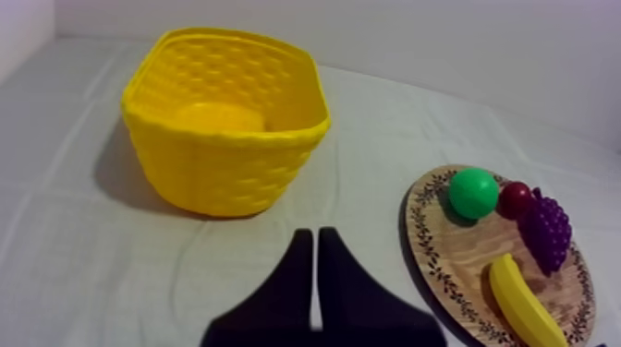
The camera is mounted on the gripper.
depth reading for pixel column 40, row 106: 16.7 inches
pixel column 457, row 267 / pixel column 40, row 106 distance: 24.5 inches
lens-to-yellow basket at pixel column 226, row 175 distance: 12.1 inches
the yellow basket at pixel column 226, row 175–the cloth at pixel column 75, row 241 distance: 6.7 inches
